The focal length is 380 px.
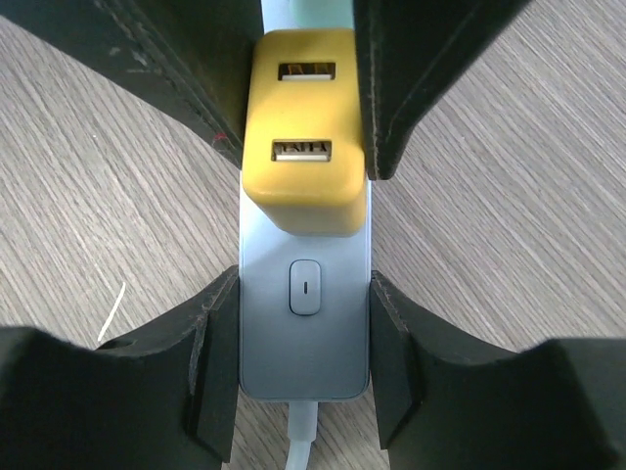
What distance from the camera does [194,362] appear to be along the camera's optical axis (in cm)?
8.0

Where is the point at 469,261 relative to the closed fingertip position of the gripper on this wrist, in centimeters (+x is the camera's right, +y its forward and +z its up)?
(7.1, 1.7, 0.6)

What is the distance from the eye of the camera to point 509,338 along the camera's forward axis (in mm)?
159

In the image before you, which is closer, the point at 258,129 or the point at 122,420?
the point at 122,420

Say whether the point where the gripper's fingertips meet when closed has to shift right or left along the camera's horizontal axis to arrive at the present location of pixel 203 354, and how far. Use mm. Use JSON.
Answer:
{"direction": "left", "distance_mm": 22}

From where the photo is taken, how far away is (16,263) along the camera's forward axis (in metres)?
0.155

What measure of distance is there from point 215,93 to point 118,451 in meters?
0.061

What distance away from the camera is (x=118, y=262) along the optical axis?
0.157 m

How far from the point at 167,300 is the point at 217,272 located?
0.023 m

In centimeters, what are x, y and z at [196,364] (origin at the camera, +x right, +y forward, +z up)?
(-2.5, 8.1, -2.8)

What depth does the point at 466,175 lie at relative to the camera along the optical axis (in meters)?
0.176

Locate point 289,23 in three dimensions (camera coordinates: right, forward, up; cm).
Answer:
(-0.9, 12.9, 7.1)

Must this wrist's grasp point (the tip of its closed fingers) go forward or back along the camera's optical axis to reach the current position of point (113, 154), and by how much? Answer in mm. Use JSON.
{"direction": "forward", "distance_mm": 19}

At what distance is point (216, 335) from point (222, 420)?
27 mm

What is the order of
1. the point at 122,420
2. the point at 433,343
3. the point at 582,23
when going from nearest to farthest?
the point at 122,420, the point at 433,343, the point at 582,23

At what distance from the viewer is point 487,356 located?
2.66 inches

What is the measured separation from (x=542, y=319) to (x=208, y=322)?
142 mm

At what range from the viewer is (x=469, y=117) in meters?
0.184

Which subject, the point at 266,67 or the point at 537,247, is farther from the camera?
the point at 537,247

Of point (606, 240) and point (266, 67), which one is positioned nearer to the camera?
point (266, 67)

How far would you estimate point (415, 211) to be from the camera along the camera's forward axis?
0.559ft

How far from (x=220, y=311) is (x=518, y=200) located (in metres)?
0.144

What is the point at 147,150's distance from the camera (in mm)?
170

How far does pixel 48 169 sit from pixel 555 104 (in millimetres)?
239

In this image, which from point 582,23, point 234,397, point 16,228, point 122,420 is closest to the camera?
point 122,420

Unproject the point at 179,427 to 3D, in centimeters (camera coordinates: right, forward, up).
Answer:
(-2.5, 7.2, -3.6)

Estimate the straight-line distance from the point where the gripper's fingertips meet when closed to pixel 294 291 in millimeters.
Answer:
22
